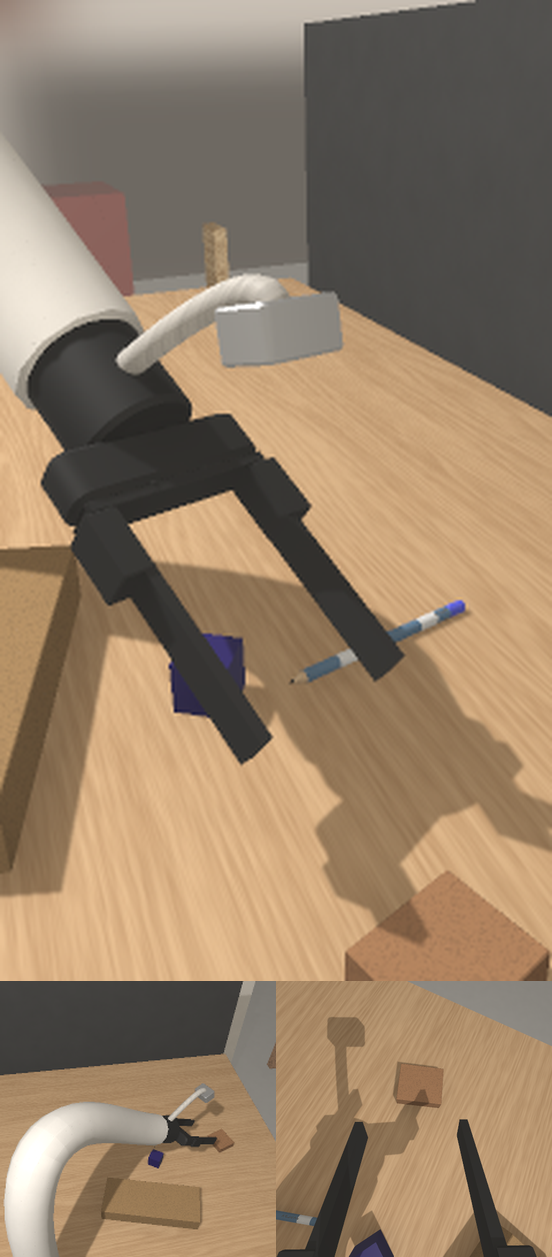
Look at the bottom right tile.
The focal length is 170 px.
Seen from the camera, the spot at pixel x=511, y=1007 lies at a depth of 1.21 metres.
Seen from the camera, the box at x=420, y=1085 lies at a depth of 0.24 metres.
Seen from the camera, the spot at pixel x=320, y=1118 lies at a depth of 0.25 metres.
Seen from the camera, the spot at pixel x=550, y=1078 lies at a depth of 0.28 metres.
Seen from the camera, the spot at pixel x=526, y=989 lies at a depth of 1.25 metres.
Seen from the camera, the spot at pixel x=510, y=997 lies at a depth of 1.23 metres.
